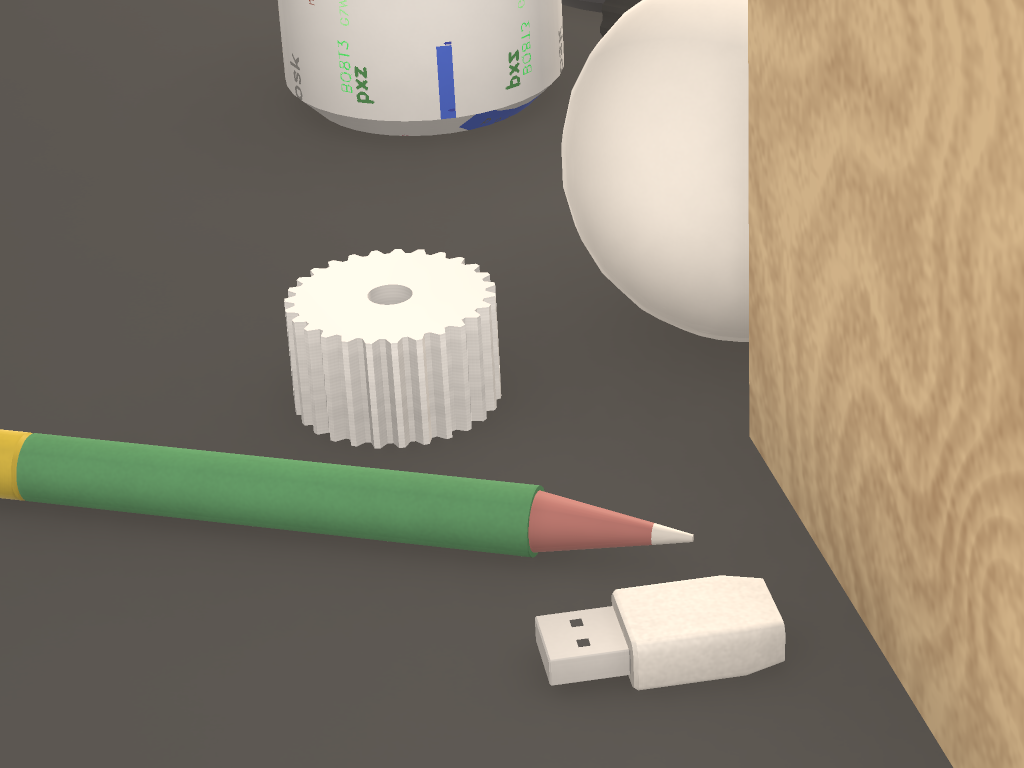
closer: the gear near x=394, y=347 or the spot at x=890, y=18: the spot at x=890, y=18
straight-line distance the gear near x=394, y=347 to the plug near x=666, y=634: 3.3 inches
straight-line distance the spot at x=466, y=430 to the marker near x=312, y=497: 1.7 inches
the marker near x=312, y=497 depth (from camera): 15.8 inches
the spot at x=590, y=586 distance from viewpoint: 15.4 inches
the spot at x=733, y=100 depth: 16.4 inches
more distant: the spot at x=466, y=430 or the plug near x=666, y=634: the spot at x=466, y=430
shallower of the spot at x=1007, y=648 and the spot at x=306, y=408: the spot at x=1007, y=648
